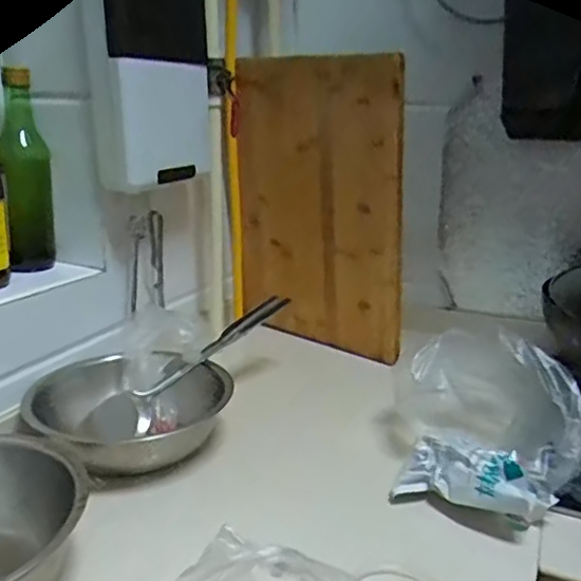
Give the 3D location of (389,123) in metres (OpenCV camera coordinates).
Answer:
(0.137, -0.232, 0.825)

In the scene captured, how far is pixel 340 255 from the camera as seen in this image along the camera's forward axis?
38.01 inches

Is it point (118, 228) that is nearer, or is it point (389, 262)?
point (118, 228)

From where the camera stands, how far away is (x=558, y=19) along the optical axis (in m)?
0.673

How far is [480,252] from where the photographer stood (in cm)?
101.7

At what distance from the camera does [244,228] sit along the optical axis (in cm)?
108.9

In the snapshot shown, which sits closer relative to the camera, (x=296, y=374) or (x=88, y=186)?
(x=88, y=186)

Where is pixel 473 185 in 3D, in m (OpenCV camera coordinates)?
(0.325, -0.187, 1.056)

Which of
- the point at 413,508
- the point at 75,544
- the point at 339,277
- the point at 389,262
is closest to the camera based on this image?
the point at 75,544

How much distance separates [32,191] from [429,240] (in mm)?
663

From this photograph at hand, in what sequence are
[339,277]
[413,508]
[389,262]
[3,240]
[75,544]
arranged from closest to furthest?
[75,544], [413,508], [3,240], [389,262], [339,277]

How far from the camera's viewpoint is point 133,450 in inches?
24.56

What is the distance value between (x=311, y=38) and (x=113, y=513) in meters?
0.851

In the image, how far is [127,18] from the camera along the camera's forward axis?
738 mm

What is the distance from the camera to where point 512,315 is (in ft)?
3.471

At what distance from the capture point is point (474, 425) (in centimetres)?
75.8

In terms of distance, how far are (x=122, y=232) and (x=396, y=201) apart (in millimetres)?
386

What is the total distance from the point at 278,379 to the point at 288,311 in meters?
0.169

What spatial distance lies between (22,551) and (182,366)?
295 mm

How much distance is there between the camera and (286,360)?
100.5cm

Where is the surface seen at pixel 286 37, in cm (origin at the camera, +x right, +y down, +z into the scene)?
(-0.7, -47.2, 111.0)

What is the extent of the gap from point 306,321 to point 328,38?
49.4cm

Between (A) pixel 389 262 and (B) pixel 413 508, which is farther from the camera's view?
(A) pixel 389 262
